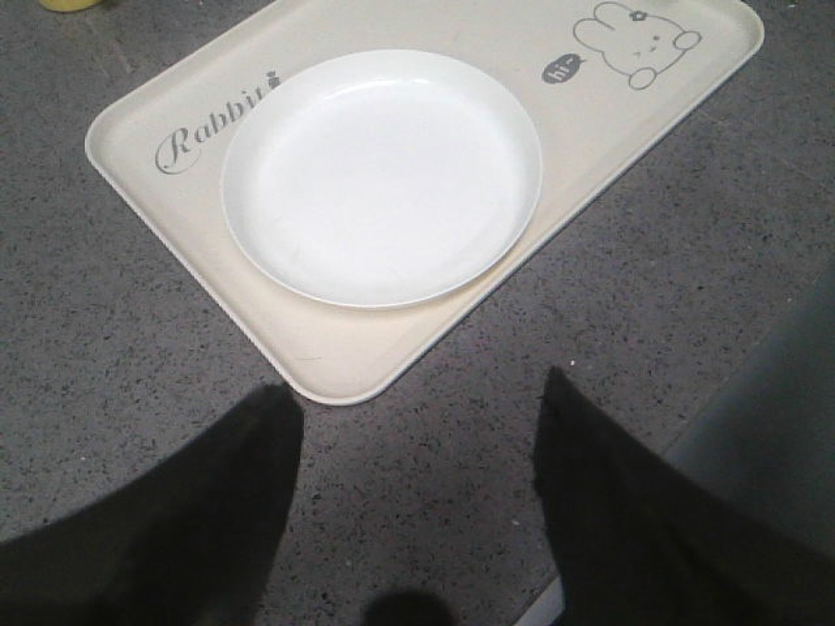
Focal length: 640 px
Prompt: Is the breadth of the white plate at pixel (x=384, y=175) smaller than 30 cm?
Response: Yes.

Prompt: Give the depth of the tray at pixel (x=604, y=74) relative to the camera. Measure in cm.
Response: 41.5 cm.

Prompt: What's the 3D distance the tray at pixel (x=604, y=74) to the white plate at pixel (x=384, y=175), in cm?
Response: 16.0 cm.

